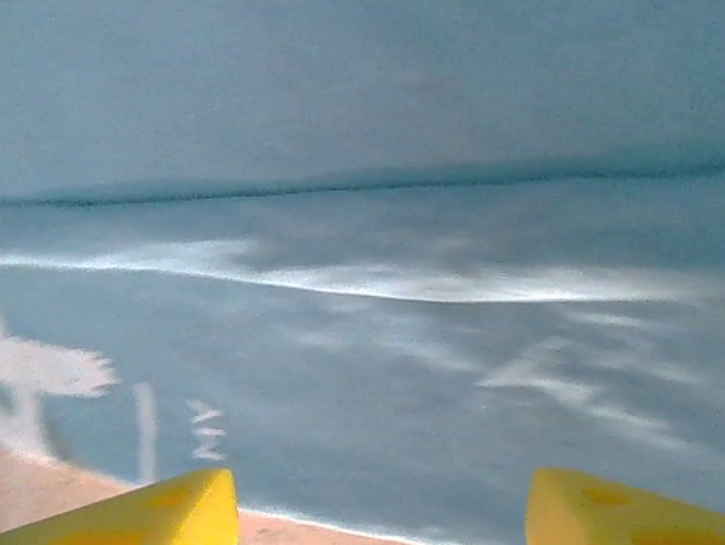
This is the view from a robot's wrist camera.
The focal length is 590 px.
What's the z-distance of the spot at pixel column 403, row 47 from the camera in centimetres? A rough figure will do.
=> 15 cm.
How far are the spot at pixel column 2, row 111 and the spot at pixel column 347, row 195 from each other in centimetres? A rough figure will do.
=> 14 cm.
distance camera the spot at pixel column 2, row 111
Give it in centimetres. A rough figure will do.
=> 22 cm.
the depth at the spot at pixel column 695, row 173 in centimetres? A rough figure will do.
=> 13 cm.
